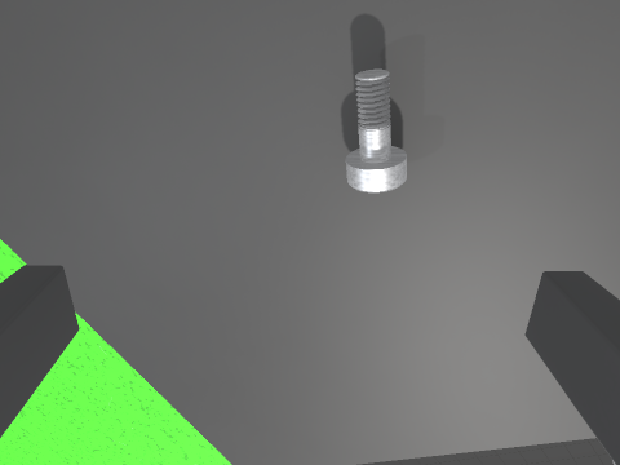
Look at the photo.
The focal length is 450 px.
1. Next: the bolt @ x=375, y=138 or the surface at x=448, y=217, which is closer to the camera? Answer in JSON.
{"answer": "bolt @ x=375, y=138"}
2. The surface at x=563, y=195 — depth, in millimeters? Answer in JSON.
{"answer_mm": 174}
3. Give me the range from the camera to the surface at x=300, y=426. Give it in millimeters. Answer in JSON.
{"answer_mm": 300}
4. What is the depth value of the surface at x=404, y=346, in millimeters? Answer in JSON.
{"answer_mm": 237}
5. Farther one, the surface at x=565, y=443 or the surface at x=74, y=17? Answer in JSON.
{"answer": "surface at x=565, y=443"}
